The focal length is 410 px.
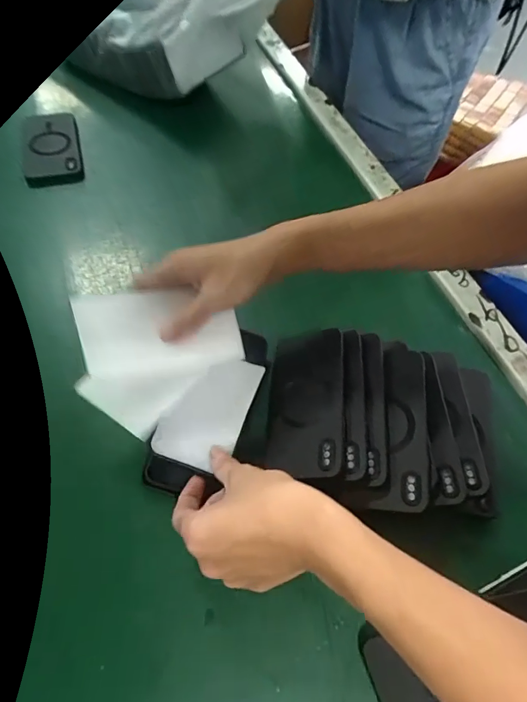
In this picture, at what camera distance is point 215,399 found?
362 millimetres

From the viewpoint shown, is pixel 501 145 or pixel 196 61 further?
pixel 196 61

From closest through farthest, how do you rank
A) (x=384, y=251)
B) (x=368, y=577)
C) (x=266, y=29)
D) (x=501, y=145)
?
(x=368, y=577)
(x=384, y=251)
(x=501, y=145)
(x=266, y=29)

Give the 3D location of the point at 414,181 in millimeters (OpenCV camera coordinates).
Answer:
(301, -340, 819)

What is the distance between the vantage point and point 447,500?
32.9cm

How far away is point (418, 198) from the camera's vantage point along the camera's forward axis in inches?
12.11

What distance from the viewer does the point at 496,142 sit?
1.667 ft

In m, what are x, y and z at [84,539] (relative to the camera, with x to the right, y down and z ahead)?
(-0.156, 0.164, 0.355)

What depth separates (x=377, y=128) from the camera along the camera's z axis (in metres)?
0.739

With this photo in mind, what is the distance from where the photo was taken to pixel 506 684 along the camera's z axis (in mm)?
161

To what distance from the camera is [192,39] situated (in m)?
0.537

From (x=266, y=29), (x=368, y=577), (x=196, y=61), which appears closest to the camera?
(x=368, y=577)

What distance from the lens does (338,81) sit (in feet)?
2.571

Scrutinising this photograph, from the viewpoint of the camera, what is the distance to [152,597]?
1.064ft

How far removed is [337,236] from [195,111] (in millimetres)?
486

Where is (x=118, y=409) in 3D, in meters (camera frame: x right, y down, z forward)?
(-0.116, 0.047, 0.329)

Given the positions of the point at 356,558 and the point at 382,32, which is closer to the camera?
the point at 356,558

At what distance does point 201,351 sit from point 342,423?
0.135 m

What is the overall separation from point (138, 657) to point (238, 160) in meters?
0.765

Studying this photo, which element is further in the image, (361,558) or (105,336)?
(105,336)

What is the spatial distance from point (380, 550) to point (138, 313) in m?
0.242

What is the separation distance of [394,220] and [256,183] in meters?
0.580

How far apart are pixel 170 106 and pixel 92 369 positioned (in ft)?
1.669
